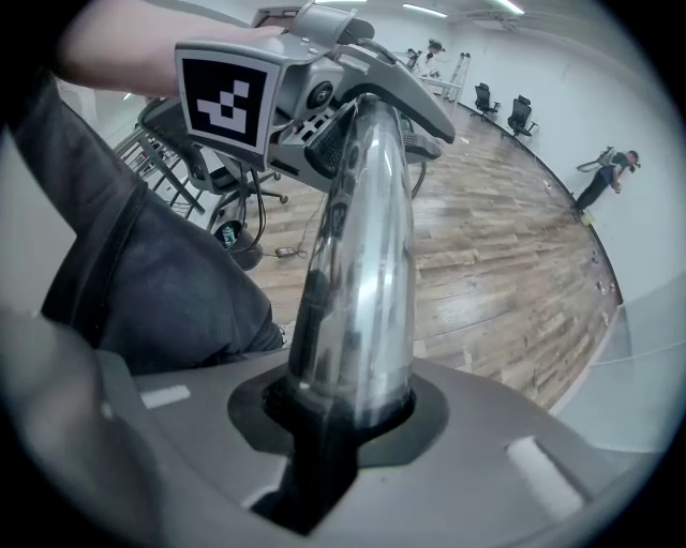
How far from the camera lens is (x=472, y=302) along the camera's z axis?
813 mm

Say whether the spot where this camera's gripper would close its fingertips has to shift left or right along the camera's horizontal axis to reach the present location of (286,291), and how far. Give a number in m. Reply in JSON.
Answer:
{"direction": "left", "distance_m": 0.308}

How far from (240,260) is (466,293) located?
4.495ft

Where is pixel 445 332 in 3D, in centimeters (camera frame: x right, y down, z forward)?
(55.3, 33.4, 75.9)

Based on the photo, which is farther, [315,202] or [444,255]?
[315,202]

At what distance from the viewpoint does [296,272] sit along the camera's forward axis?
0.948 meters

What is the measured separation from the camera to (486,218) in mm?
1080

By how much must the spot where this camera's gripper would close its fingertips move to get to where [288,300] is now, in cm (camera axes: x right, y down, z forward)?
(-29.0, 11.5, 77.2)

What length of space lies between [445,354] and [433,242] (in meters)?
0.694

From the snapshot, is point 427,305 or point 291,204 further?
point 291,204

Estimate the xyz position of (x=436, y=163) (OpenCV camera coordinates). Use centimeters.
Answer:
(101.7, -115.1, 142.1)

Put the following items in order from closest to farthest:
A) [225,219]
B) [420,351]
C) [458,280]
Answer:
[420,351] → [458,280] → [225,219]

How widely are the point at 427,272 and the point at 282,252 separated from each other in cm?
90.5

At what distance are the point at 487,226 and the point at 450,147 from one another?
142.7cm

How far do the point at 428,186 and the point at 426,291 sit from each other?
97.8cm

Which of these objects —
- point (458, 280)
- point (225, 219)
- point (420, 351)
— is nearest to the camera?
point (420, 351)

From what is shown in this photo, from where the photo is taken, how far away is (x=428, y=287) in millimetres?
871

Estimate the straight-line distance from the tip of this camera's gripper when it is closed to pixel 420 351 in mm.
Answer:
825

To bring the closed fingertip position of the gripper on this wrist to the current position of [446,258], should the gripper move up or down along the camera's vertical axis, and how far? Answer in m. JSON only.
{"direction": "up", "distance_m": 0.128}

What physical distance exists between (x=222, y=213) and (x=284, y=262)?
82.5 centimetres

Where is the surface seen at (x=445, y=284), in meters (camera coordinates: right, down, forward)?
(0.613, 0.083, 0.872)

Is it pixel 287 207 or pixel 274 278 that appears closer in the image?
pixel 274 278

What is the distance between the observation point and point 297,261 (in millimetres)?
979

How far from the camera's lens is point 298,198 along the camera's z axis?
1227 mm

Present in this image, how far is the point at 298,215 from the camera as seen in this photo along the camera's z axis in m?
1.144

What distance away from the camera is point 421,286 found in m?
0.877

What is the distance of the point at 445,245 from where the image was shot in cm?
98.4
